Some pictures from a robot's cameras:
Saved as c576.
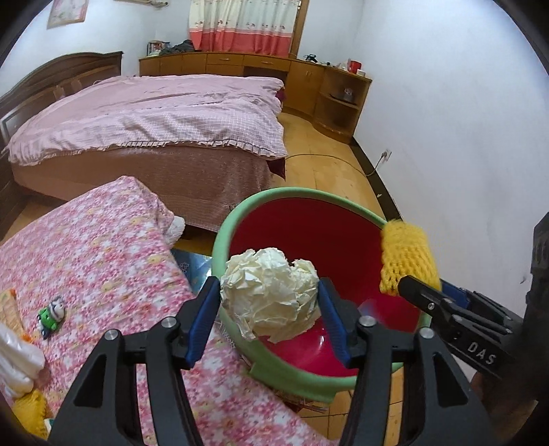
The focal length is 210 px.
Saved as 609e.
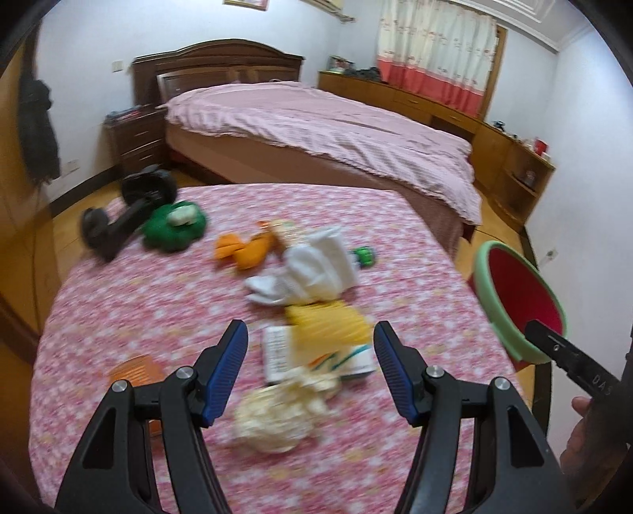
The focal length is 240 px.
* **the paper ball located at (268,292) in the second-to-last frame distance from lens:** 10cm
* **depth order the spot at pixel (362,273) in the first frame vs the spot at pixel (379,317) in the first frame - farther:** The spot at pixel (362,273) in the first frame
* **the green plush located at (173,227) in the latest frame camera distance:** 27cm
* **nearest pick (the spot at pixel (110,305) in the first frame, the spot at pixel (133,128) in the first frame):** The spot at pixel (110,305) in the first frame
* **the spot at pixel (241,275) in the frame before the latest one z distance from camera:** 11cm
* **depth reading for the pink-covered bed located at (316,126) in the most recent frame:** 100cm
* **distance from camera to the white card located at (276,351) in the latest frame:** 18cm
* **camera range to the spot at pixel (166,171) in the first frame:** 62cm
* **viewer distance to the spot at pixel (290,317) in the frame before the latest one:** 10cm
